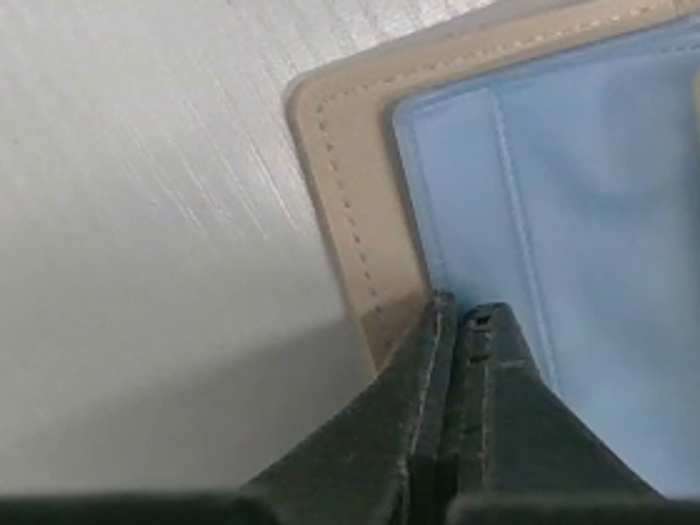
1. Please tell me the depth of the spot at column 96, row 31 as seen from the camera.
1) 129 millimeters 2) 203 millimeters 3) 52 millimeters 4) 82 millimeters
1
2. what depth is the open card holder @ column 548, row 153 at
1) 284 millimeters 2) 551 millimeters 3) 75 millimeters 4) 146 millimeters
4
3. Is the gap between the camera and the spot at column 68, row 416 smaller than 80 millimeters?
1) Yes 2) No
2
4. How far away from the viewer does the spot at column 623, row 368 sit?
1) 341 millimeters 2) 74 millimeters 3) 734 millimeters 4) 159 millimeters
4
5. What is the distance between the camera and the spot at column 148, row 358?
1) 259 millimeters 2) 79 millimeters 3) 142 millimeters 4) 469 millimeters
3
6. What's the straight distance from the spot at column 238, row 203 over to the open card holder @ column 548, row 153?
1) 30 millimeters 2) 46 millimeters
2
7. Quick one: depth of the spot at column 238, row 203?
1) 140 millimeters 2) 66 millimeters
1
